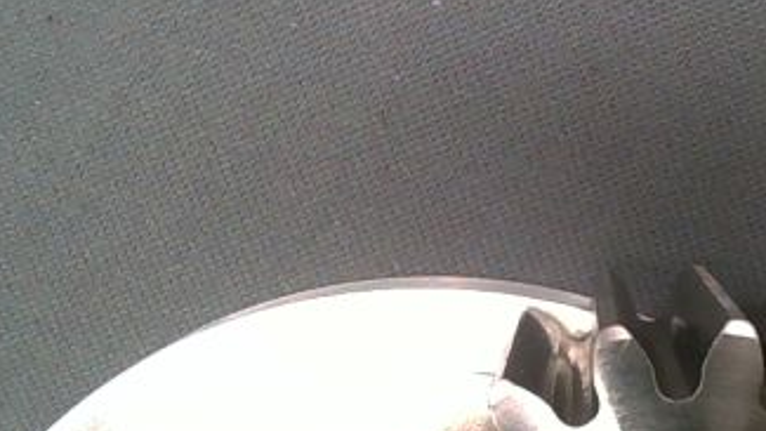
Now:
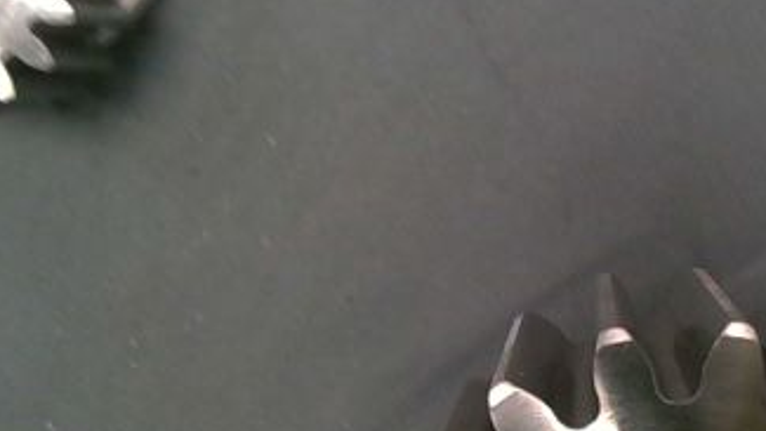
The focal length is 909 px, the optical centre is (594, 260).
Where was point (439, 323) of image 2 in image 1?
out of view
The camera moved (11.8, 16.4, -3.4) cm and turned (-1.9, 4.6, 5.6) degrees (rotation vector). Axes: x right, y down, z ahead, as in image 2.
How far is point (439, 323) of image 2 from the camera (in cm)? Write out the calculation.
In image 1: out of view, so can't triangulate
Estimated depth ≈ 19.4 cm
